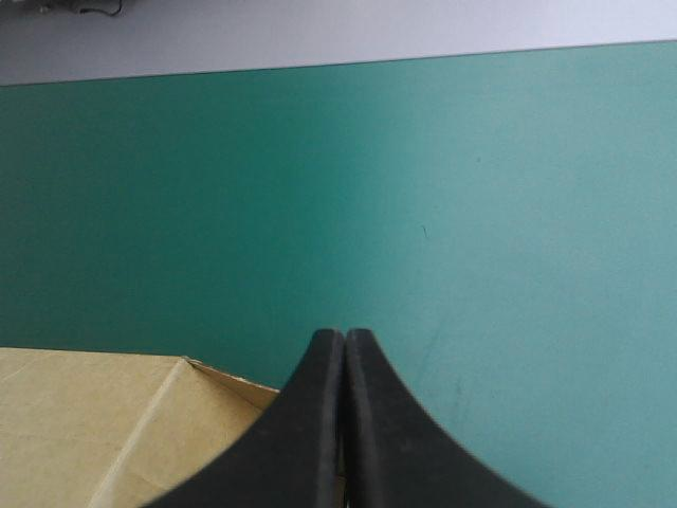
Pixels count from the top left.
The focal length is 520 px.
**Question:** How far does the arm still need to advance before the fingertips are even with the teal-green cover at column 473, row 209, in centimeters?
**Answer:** Estimated 35.4 centimeters.

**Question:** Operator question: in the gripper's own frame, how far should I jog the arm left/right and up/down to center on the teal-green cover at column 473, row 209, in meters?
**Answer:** Go 0.123 meters to the right and 0.079 meters down.

